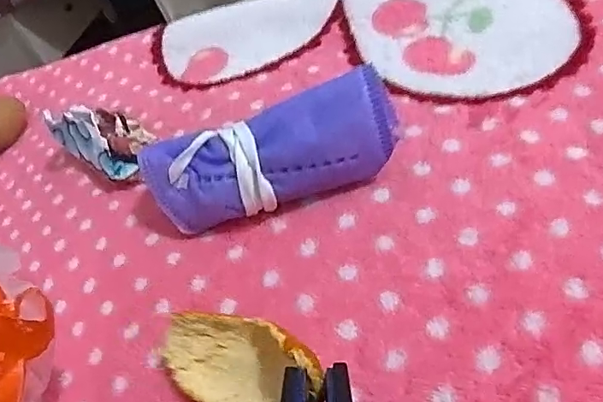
**Wider than 0.023 meters? I mean the purple rolled cloth seen at (x=270, y=176). Write 1 for yes and 0 for no.**
1

**Where in the image do you see the orange peel, and how far from the camera (in metres)?**
(x=236, y=374), 0.154 meters

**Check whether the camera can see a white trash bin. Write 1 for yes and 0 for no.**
0

